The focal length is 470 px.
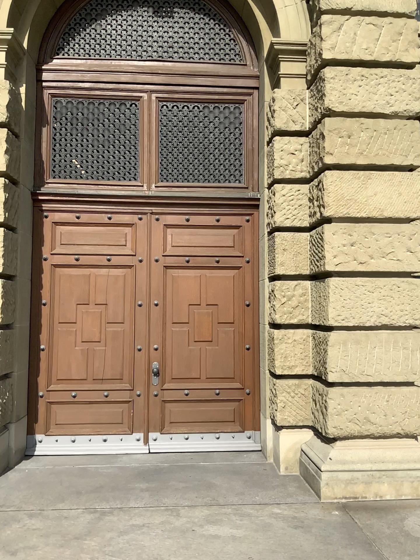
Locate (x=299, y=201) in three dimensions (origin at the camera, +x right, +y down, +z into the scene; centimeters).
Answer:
(93, -75, 479)

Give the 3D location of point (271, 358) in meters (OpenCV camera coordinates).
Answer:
(0.65, 0.89, 4.91)

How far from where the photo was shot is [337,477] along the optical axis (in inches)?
158

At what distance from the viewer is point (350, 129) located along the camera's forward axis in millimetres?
4461

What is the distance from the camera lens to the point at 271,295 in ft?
16.1

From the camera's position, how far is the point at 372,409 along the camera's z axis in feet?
13.9

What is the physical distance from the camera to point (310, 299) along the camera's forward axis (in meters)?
4.59

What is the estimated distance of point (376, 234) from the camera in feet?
14.3

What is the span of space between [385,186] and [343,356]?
5.41ft

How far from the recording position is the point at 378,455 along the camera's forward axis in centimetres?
411

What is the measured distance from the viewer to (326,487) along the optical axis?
13.1 feet

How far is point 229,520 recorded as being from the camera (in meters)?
3.59

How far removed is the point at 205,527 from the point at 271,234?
9.32 feet

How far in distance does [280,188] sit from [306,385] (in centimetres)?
205

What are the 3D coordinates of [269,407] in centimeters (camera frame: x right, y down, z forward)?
(64, 142, 498)

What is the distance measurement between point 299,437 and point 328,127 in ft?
9.95

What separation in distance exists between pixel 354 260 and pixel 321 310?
1.89 feet
